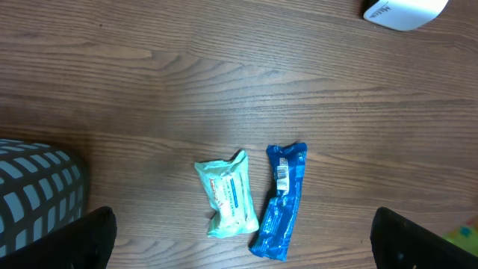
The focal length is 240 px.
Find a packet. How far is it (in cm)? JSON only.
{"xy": [222, 174], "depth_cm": 34.8}
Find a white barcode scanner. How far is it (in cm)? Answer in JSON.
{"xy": [402, 15], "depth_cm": 34.2}
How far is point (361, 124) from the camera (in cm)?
40.0
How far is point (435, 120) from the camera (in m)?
0.419
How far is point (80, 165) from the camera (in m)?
0.320
